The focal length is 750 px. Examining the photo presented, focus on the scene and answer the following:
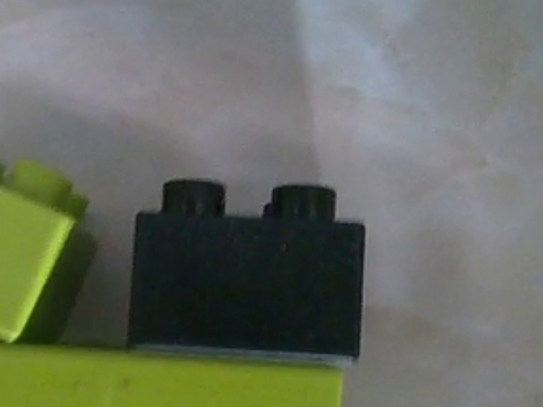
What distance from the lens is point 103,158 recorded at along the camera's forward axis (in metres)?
0.134

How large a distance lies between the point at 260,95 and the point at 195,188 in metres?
0.037

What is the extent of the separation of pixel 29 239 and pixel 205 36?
57 mm

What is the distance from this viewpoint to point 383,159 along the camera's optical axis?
13.8 cm

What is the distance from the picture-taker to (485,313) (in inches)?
5.35

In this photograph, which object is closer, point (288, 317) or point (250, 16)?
point (288, 317)

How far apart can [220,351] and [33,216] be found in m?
0.032

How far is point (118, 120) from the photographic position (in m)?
0.135

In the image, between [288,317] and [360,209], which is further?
[360,209]

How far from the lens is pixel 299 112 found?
13.8 cm

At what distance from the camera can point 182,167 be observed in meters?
0.135

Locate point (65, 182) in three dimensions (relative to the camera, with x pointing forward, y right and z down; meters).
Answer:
(0.109, -0.031, -0.003)

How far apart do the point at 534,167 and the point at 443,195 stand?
16 mm

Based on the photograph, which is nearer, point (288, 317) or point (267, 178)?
point (288, 317)

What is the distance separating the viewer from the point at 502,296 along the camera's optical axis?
137 mm

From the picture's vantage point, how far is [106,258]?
0.431 ft

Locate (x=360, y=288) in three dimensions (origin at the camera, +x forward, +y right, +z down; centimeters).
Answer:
(10.3, 1.2, 1.2)

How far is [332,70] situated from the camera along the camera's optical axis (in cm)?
14.0

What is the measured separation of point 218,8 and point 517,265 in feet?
0.229

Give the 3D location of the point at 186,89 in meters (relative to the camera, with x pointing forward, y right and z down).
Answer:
(0.137, -0.016, -0.020)

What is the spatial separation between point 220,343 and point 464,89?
0.070 metres
